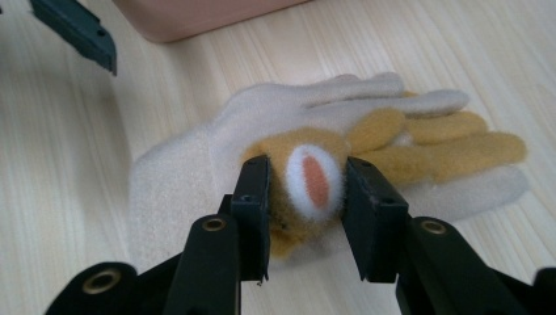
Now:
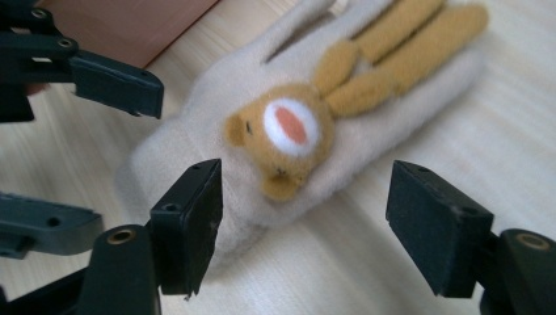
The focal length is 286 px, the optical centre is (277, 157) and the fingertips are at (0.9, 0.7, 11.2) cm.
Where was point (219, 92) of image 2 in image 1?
[251, 116]
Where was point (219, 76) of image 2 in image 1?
[256, 99]
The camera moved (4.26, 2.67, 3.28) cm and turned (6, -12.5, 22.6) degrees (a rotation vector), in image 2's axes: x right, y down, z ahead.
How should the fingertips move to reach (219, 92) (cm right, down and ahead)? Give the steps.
Match in image 1: (251, 116)
Lens distortion: small
With the camera's turn undone = (251, 116) rotated by (-6, 12.5, -22.6) degrees = (304, 146)
Disparity in x = 304 - 219 = 85 px
Pixels from centre = 304 - 277 = 27 px
Depth = (focal length * move right - pixels from centre * move ahead) / disparity = (286 * 4.26 - 27 * 3.28) / 85 = (1218.36 - 88.56) / 85 = 1129.8 / 85 = 13.3 cm
Right of the camera = (x - centre x) * depth / focal length = (219 - 277) * 13.3 / 286 = -2.7 cm
Down from the camera = (y - centre y) * depth / focal length = (92 - 157) * 13.3 / 286 = -3.0 cm
Offset = (right, down, depth) - fingertips = (-2.7, -3.0, 13.3) - (0.9, 0.7, 11.2) = (-3.6, -3.7, 2.1) cm
If I closed now, would that point be between the fingertips? no
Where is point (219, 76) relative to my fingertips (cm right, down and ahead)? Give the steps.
Match in image 1: (256, 99)
Lens distortion: small
With the camera's turn undone = (256, 99) rotated by (-6, 12.5, -22.6) degrees = (302, 129)
Disparity in x = 302 - 219 = 83 px
Pixels from centre = 302 - 277 = 25 px
Depth = (focal length * move right - pixels from centre * move ahead) / disparity = (286 * 4.26 - 25 * 3.28) / 83 = (1218.36 - 82) / 83 = 1136.36 / 83 = 13.7 cm
Right of the camera = (x - centre x) * depth / focal length = (219 - 277) * 13.7 / 286 = -2.8 cm
Down from the camera = (y - centre y) * depth / focal length = (76 - 157) * 13.7 / 286 = -3.9 cm
Offset = (right, down, depth) - fingertips = (-2.8, -3.9, 13.7) - (0.9, 0.7, 11.2) = (-3.7, -4.6, 2.5) cm
If I closed now, would that point be between the fingertips? no
